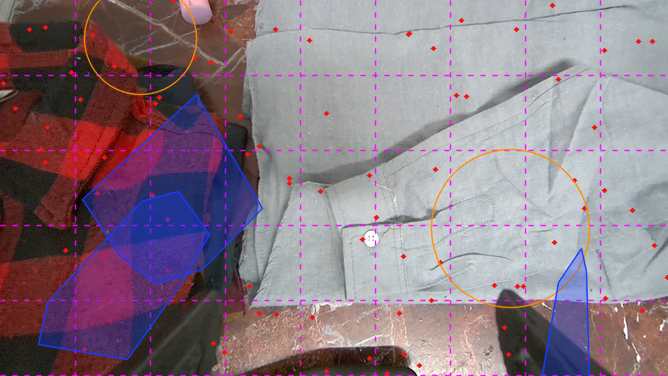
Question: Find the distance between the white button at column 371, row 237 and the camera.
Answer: 23.0 cm

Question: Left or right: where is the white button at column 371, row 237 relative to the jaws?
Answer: Right

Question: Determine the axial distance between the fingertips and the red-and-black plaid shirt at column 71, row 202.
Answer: 7.7 cm

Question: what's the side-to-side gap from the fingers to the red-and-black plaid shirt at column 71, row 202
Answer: Left: 17.1 cm

